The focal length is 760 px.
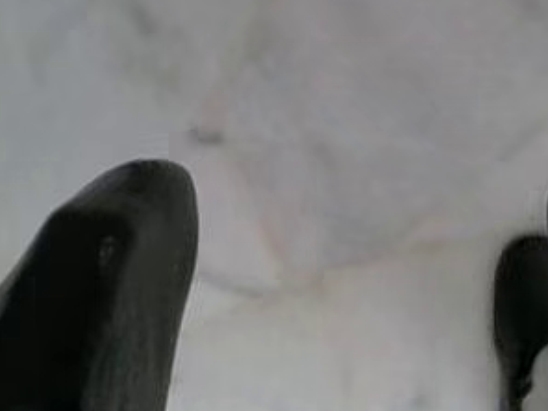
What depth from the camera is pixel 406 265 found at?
2.153 feet

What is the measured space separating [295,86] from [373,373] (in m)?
0.259

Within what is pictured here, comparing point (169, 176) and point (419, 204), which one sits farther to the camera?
point (419, 204)

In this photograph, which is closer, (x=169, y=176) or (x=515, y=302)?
(x=169, y=176)

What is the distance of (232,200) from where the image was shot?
2.252 ft

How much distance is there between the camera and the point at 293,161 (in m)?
0.677

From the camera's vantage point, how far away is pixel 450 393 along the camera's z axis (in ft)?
2.119

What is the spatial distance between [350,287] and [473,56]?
22.9 centimetres

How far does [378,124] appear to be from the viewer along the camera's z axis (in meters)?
0.663

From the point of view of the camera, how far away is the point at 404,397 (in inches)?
25.72

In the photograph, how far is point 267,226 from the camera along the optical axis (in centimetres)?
68.0

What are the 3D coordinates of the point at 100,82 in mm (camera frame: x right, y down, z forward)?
(-162, -116, 716)

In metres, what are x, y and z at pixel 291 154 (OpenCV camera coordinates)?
(0.017, -0.046, 0.677)

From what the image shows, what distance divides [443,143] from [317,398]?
246 millimetres

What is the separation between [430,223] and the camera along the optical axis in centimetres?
65.3

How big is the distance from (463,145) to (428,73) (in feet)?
0.233

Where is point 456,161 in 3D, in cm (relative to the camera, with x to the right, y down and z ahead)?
(15.9, -3.8, 65.0)

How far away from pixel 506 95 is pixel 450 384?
0.251 m

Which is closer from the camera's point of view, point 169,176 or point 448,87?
point 169,176

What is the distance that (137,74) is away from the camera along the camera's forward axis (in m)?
0.707

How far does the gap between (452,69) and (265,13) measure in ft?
0.581
